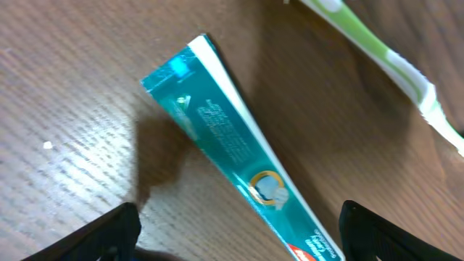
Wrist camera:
fingertip distance (the teal toothpaste tube): 5.5 cm
the green toothbrush above/below tool axis (wrist cam): Up by 4.9 cm
the green toothbrush forward distance from tips along the gripper's axis: 4.3 cm
the green toothbrush lateral side relative to the gripper: Right
